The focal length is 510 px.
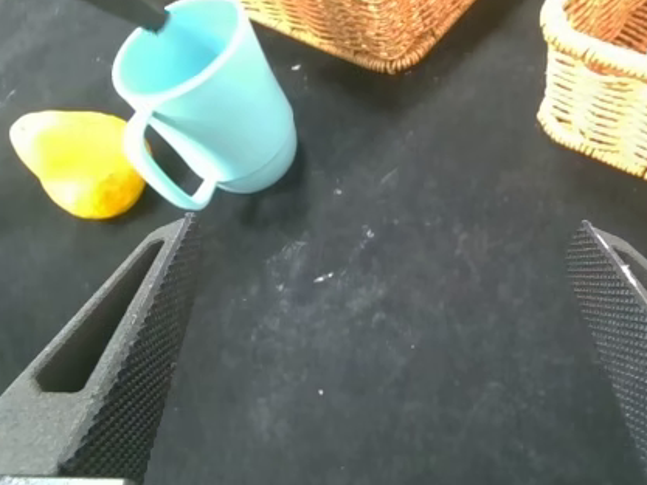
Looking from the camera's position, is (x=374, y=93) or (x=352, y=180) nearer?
(x=352, y=180)

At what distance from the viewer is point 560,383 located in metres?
0.215

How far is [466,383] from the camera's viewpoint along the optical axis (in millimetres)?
229

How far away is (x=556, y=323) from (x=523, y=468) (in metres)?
0.067

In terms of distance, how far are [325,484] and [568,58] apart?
9.06 inches

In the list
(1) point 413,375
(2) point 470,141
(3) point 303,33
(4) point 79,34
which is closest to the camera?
(1) point 413,375

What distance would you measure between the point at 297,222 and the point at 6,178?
286mm

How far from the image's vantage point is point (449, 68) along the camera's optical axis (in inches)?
13.02

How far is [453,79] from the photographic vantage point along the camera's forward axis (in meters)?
0.324

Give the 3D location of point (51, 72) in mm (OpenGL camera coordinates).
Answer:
(-263, 165, -505)

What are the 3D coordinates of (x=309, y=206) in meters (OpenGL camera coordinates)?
(-0.008, 0.022, -0.313)

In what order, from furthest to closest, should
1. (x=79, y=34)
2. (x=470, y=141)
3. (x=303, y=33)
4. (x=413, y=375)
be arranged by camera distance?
(x=79, y=34) > (x=303, y=33) > (x=470, y=141) > (x=413, y=375)

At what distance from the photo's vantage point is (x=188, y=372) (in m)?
0.285

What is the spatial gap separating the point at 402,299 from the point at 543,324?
0.070 metres

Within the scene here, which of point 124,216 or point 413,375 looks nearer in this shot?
point 413,375

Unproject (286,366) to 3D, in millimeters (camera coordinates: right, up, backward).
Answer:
(-19, -66, -266)

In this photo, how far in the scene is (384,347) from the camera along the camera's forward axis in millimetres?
252

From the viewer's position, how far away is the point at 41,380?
0.085m

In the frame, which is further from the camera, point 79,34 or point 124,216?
point 79,34

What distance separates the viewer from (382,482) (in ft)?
0.725

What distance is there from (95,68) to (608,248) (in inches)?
19.38

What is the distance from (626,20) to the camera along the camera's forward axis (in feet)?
0.946
